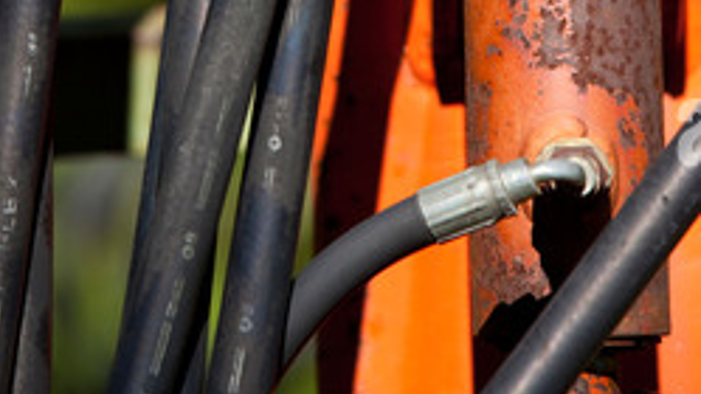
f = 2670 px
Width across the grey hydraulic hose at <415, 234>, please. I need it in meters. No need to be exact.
Roughly 0.02 metres.

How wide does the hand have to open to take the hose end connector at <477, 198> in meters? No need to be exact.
Roughly 0.02 metres.

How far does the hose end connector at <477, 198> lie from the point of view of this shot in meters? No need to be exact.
Roughly 1.00 metres.

